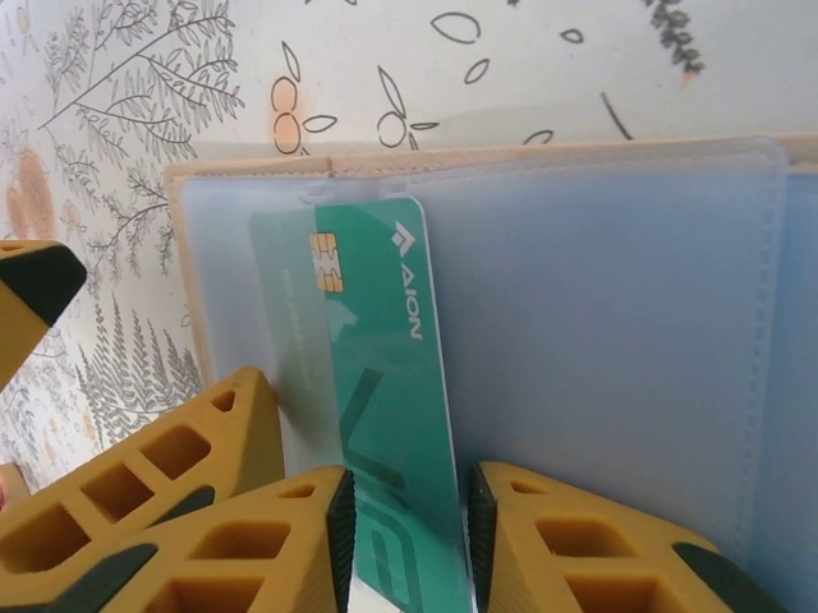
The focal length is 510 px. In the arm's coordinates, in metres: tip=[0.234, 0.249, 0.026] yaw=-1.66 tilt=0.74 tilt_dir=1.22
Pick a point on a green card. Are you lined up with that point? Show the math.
Green card: pixel (384, 422)
Where the gripper would land if lowered vertically: (430, 476)
Error right in the image ≈ -0.013 m
Error up in the image ≈ 0.008 m
Image right, in the arm's axes = (cos(yaw), sin(yaw)) = (cos(-1.66), sin(-1.66)) = (-0.089, -0.996)
Image up, in the arm's axes = (-sin(yaw), cos(yaw)) = (0.996, -0.089)
Move = error right × image right + error up × image up = -0.013 × (-0.089, -0.996) + 0.008 × (0.996, -0.089) = (0.009, 0.012) m
Target = tip + move = (0.234, 0.249) + (0.009, 0.012) = (0.243, 0.261) m
Distance to move = √(0.009² + 0.012²) = 0.015 m
Lined up (within 0.02 m)? 0.015 < 0.02, so yes
